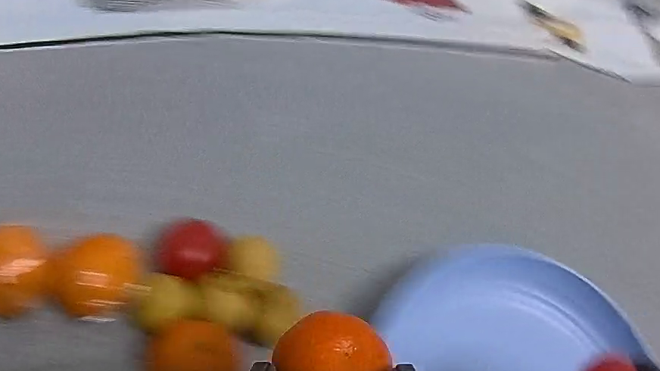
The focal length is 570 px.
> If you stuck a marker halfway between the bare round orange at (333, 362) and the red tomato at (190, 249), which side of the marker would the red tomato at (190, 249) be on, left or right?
left
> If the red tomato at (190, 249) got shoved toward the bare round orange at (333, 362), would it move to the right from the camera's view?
yes
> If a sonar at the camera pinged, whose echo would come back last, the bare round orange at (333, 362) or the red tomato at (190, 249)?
the red tomato
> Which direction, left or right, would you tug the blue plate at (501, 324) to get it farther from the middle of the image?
right
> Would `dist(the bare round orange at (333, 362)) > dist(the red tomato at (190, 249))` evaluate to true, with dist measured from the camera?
no
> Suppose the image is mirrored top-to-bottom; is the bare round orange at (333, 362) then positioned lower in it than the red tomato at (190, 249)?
no
